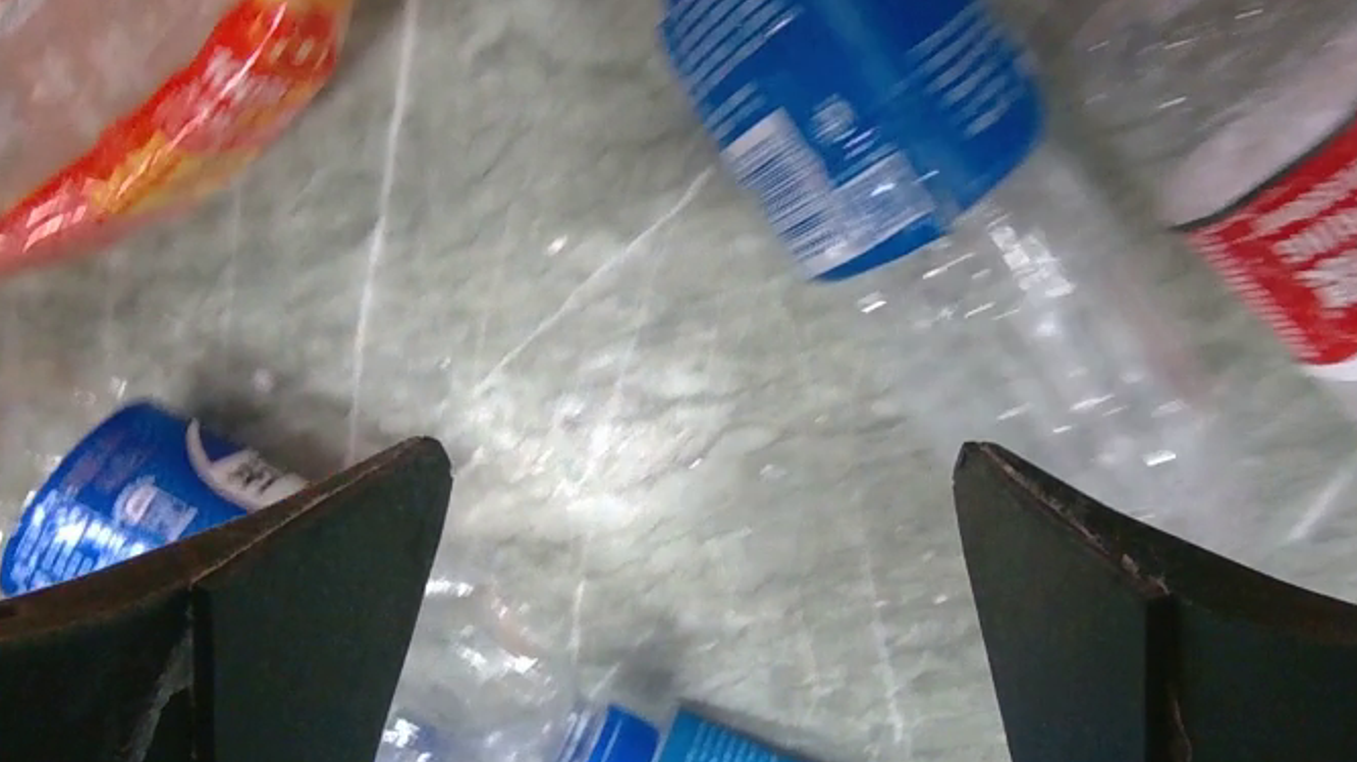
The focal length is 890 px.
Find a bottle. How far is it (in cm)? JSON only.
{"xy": [854, 72], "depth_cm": 16.6}
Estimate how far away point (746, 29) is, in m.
0.170
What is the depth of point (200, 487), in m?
0.226
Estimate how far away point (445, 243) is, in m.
0.242
